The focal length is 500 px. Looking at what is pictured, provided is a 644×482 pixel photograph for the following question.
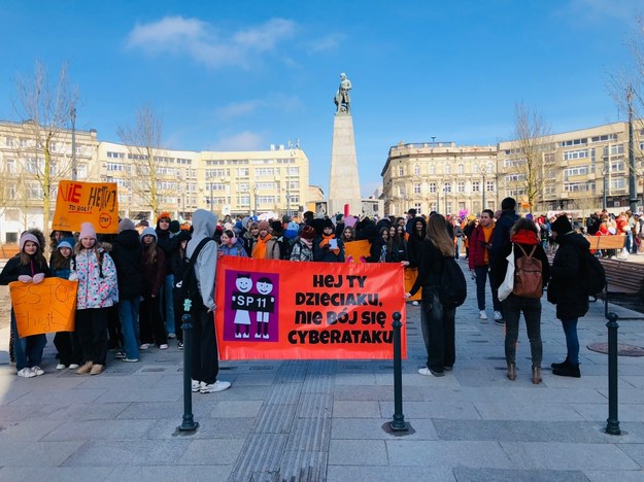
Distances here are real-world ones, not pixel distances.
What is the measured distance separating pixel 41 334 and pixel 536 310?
252 inches

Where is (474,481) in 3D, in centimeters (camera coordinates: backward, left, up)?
(-366, -111, -176)

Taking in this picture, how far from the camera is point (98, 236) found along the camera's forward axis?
858cm

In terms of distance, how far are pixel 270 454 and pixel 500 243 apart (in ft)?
18.7

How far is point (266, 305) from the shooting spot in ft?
19.5

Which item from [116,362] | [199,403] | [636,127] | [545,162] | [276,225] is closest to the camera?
[199,403]

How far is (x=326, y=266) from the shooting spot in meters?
6.01

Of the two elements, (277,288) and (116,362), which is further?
(116,362)

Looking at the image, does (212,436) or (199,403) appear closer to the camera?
(212,436)

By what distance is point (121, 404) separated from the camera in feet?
18.0

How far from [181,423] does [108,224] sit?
15.1ft

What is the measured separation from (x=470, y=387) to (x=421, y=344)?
2176mm

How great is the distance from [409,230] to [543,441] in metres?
6.40

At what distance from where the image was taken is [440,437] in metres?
4.44

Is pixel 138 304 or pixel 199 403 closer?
pixel 199 403

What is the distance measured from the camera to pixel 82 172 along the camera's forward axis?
214 feet

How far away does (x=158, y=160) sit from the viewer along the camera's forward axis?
128ft

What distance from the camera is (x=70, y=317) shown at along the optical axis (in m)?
6.68

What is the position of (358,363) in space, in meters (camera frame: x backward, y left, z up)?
(-7.05, -0.51, -1.72)

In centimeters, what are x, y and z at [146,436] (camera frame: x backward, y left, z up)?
(-461, 161, -179)

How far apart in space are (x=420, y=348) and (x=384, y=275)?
223cm

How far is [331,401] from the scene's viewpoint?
545 cm

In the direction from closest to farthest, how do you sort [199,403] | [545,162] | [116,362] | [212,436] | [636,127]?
[212,436]
[199,403]
[116,362]
[636,127]
[545,162]
